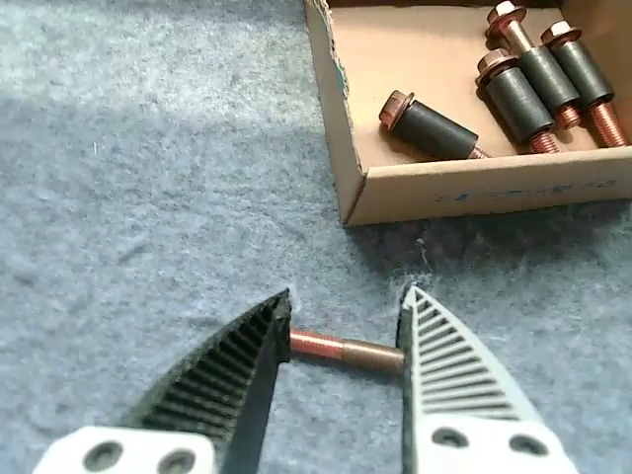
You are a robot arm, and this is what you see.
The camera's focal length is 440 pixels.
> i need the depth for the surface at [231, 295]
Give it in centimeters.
Roughly 18.8 cm.
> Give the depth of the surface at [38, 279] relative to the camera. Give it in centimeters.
18.4 cm or so.
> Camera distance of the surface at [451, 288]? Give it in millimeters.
That's 197 mm.
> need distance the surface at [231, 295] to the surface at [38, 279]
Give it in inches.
My estimate is 3.1 in.
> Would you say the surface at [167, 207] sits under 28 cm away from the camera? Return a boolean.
true
